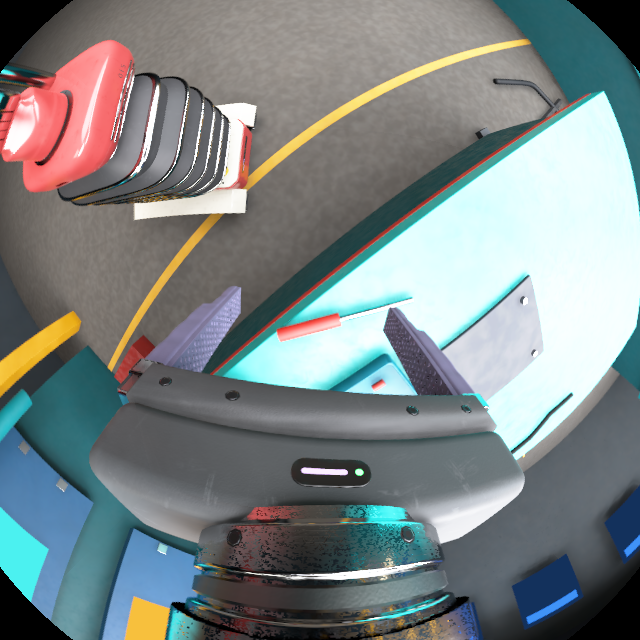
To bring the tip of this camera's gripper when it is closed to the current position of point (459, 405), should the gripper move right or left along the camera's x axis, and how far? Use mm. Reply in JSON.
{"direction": "right", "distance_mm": 57}

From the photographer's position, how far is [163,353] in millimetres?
96

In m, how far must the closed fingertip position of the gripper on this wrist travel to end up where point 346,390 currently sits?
0.244

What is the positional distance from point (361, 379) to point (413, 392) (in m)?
0.141

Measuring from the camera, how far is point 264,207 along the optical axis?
1025mm

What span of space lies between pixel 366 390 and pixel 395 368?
88 millimetres

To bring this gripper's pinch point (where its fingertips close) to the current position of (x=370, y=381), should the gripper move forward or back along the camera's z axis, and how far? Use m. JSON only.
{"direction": "forward", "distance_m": 0.232}

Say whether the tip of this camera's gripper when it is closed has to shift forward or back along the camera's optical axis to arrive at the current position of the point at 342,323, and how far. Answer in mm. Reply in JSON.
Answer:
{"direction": "forward", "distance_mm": 185}

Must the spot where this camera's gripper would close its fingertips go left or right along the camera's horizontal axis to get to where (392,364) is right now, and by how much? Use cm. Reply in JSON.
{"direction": "right", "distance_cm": 12.5}

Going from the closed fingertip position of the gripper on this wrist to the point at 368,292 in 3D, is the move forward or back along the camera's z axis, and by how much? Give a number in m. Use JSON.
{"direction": "forward", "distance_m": 0.164}

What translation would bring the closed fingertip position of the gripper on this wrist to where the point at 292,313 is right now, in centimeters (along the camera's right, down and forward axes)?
(-4.2, -0.2, 20.1)

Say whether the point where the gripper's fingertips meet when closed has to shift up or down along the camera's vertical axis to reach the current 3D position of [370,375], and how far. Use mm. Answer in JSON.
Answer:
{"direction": "down", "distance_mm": 102}

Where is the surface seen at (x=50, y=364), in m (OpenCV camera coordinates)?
(-2.498, 0.412, 1.223)

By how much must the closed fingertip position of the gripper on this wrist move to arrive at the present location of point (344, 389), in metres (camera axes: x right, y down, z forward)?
(0.047, 0.131, 0.205)

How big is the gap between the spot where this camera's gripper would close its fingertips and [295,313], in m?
0.191

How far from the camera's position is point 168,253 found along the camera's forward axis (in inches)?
42.69

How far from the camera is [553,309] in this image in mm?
394

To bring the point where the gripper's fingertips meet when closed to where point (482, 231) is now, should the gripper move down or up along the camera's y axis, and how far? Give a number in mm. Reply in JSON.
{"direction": "up", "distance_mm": 140}

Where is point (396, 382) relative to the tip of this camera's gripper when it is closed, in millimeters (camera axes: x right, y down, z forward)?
(152, 130, 237)
